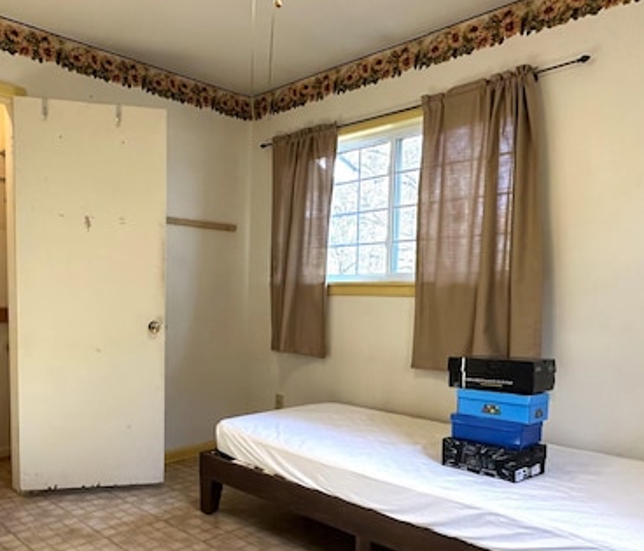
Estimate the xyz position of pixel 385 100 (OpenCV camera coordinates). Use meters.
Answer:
(0.37, -0.99, 3.37)

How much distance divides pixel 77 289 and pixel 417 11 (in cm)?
230

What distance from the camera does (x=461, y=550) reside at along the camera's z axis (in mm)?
1740

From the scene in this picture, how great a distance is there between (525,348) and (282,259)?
1.78 meters

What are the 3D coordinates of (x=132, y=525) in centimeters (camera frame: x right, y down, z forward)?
(-94, 124, 252)

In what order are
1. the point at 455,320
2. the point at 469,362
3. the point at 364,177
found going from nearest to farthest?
the point at 469,362 < the point at 455,320 < the point at 364,177

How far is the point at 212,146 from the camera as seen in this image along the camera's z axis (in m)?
4.02

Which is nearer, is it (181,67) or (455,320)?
(455,320)

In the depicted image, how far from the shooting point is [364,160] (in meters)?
3.55

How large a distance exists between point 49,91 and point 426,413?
9.32 feet

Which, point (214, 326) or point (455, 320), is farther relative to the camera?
point (214, 326)

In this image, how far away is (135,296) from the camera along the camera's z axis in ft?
10.4

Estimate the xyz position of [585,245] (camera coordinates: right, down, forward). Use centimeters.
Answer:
(118, -12, 255)

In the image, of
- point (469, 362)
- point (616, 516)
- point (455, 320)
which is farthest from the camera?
point (455, 320)

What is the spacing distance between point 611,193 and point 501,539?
1609 millimetres

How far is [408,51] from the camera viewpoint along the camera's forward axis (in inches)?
129

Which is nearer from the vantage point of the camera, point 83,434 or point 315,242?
point 83,434

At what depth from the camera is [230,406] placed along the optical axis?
4.03m

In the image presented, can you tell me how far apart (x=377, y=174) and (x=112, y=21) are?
1668mm

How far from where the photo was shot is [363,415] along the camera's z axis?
9.74 ft

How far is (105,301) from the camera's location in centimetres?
311

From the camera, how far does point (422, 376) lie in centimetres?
307

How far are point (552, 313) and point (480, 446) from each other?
2.97 ft
